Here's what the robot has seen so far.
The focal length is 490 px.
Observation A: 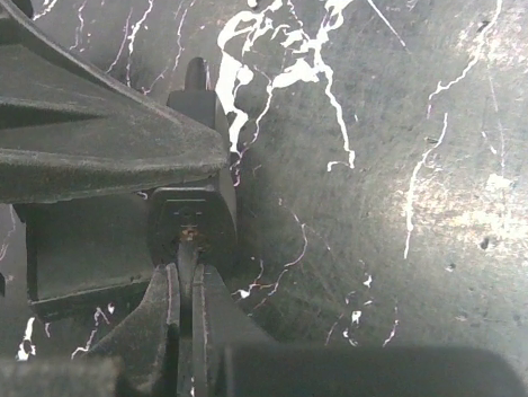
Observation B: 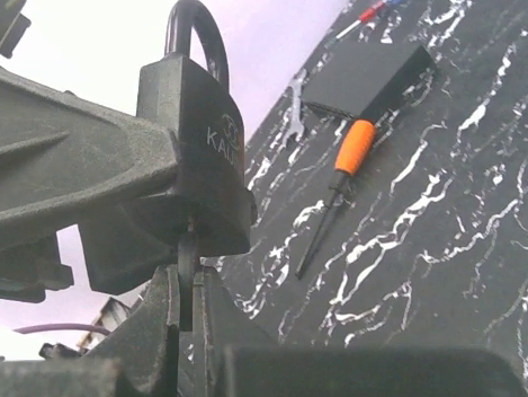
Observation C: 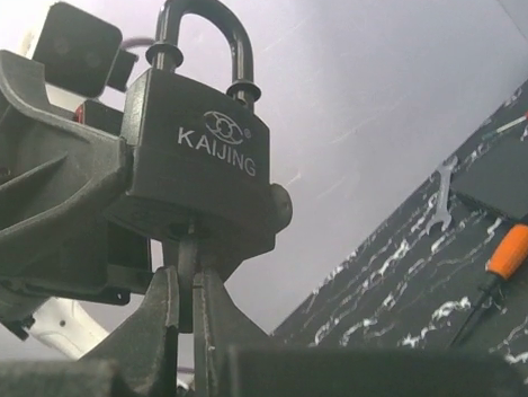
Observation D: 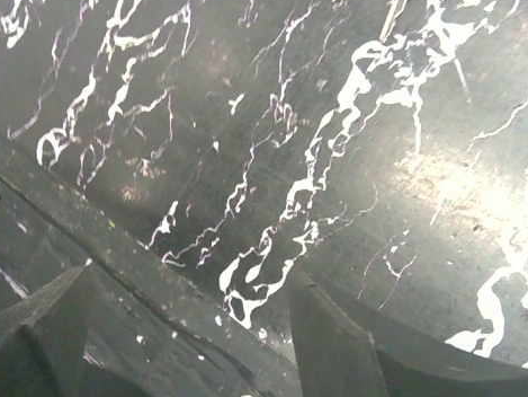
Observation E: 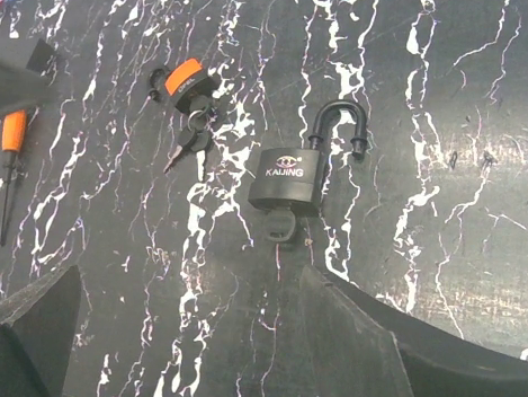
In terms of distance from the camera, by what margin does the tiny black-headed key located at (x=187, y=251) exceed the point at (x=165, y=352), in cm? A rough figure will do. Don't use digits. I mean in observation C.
six centimetres
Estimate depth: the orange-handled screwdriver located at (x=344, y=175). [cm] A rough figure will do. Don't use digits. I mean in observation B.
fifty-three centimetres
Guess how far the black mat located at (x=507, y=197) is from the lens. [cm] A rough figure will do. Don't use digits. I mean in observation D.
thirty-two centimetres
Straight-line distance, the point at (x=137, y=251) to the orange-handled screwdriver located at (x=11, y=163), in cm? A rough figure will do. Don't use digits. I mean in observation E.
twenty-five centimetres
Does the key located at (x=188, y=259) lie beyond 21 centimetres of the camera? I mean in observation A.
no
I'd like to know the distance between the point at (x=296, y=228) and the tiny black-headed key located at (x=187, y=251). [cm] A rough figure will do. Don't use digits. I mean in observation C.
seventy centimetres
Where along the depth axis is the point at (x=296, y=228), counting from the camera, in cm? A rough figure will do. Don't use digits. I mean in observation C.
eighty-three centimetres
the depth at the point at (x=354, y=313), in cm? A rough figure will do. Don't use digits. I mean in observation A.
eighteen centimetres
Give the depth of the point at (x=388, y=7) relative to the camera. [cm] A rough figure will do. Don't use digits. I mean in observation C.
eighty-three centimetres
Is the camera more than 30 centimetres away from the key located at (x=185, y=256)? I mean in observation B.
no
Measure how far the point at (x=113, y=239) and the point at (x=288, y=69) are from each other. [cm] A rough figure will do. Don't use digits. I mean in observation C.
sixty-three centimetres
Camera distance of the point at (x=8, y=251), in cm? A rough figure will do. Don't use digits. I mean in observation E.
fifty-four centimetres
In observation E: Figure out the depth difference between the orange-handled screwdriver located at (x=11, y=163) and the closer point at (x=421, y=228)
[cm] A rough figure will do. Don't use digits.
twenty-one centimetres
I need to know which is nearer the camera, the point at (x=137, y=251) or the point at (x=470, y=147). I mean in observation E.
the point at (x=470, y=147)
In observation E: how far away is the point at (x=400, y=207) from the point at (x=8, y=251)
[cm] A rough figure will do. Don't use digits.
forty-three centimetres
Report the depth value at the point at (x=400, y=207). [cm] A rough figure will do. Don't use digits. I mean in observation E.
thirty-eight centimetres
